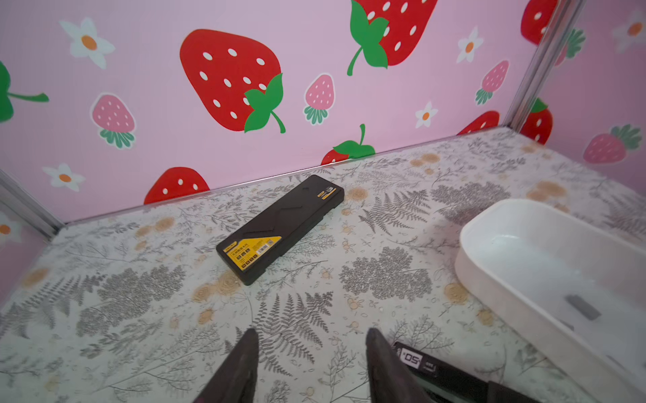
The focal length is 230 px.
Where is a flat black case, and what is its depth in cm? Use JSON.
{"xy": [279, 230], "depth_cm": 39.1}
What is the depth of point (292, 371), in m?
0.269
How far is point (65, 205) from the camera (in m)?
0.507
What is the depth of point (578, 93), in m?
0.507
